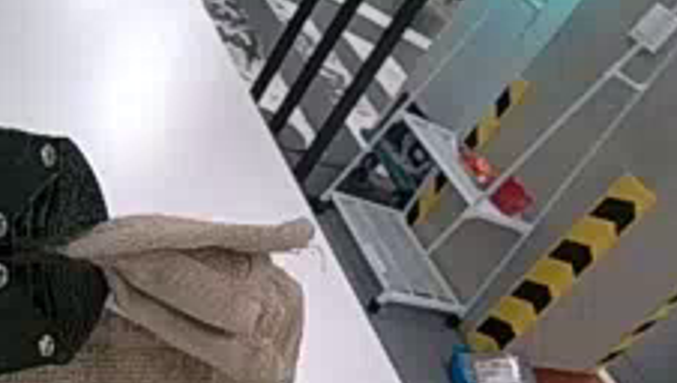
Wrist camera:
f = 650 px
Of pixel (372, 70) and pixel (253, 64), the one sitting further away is pixel (253, 64).
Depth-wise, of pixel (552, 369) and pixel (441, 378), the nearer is pixel (441, 378).
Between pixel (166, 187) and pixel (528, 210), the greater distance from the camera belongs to pixel (528, 210).
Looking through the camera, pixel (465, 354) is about two hundred seven centimetres away.
